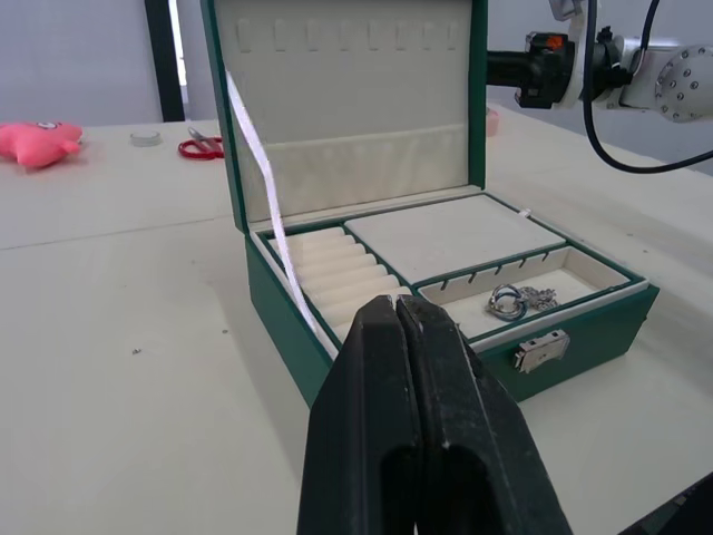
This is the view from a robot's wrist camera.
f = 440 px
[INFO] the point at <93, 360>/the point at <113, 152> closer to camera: The point at <93, 360>
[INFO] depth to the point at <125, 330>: 0.31 meters
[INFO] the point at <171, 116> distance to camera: 1.12 meters
